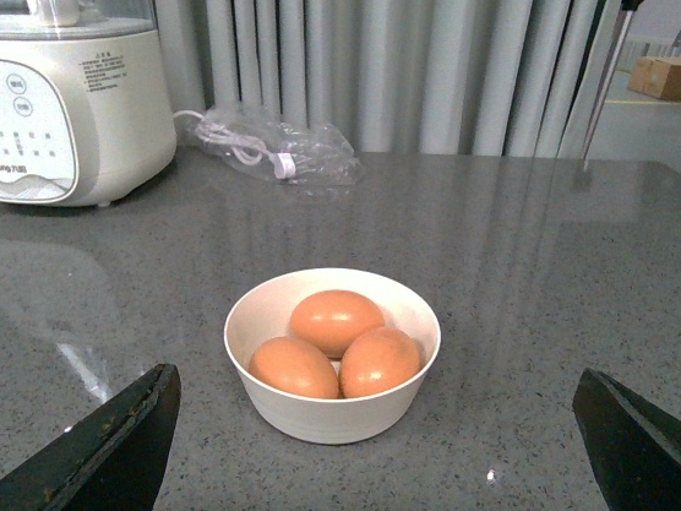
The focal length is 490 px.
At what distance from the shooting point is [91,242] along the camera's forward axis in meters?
0.45

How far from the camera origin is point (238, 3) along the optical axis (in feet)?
2.06

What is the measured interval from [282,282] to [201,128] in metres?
0.45

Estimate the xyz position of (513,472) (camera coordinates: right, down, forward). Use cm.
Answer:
(8.8, 11.0, 24.4)

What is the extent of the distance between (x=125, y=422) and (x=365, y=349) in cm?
18.9

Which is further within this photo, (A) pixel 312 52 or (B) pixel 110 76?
(A) pixel 312 52

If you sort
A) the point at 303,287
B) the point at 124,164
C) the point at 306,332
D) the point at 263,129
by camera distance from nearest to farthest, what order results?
the point at 306,332 < the point at 303,287 < the point at 124,164 < the point at 263,129

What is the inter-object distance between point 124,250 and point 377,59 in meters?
0.43

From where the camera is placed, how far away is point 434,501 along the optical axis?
0.23 meters

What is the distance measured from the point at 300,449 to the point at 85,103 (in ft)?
1.23

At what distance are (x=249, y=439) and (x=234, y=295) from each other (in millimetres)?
142

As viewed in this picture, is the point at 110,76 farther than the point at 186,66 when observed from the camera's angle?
No

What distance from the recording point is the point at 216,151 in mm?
672

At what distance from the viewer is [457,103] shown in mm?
690

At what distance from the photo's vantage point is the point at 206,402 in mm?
279

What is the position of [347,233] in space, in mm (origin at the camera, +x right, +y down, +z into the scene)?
(6, -21, 481)

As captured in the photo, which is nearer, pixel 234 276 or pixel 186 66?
pixel 234 276

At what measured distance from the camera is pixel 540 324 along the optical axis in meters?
0.35

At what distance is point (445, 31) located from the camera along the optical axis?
64.9cm

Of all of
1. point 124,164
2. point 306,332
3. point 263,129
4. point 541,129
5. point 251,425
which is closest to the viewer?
point 251,425

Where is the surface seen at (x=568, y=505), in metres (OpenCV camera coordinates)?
(0.109, 0.120, 0.229)

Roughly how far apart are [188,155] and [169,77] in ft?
0.36

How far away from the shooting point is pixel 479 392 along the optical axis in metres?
0.29
